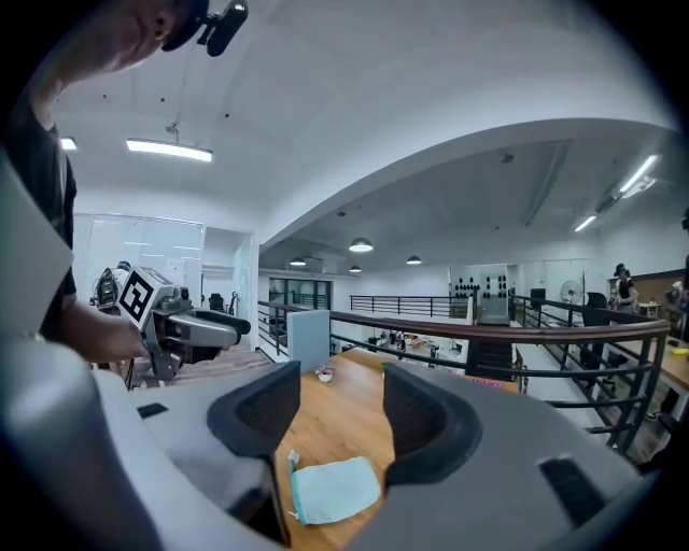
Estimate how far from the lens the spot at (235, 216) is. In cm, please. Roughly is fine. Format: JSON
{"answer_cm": 258}

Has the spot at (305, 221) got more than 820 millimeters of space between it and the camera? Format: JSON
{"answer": true}

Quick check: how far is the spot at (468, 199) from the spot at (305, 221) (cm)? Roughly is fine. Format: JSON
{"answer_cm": 388}

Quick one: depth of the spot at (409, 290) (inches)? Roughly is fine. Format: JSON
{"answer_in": 248}

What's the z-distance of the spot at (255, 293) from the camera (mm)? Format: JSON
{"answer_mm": 2917}

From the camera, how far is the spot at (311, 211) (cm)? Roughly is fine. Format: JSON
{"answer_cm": 180}

